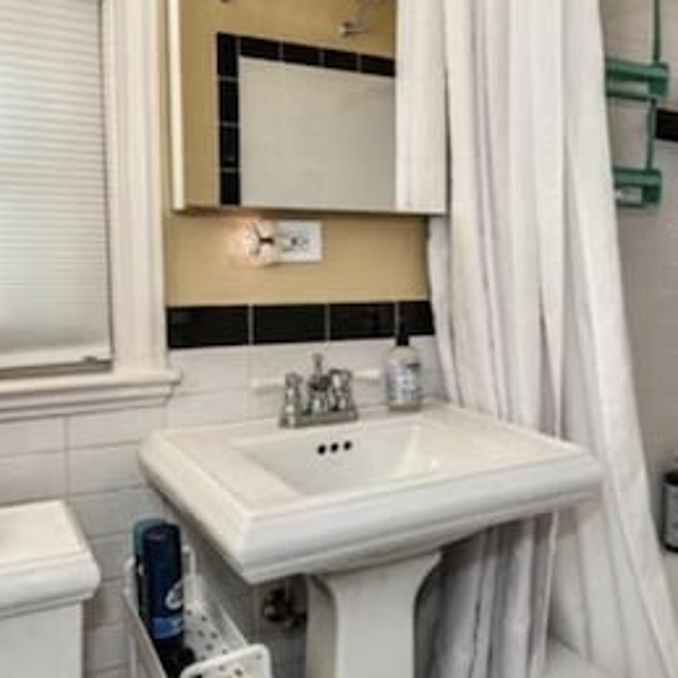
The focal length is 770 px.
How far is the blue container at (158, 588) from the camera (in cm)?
110.1
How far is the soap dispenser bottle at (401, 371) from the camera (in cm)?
148.3
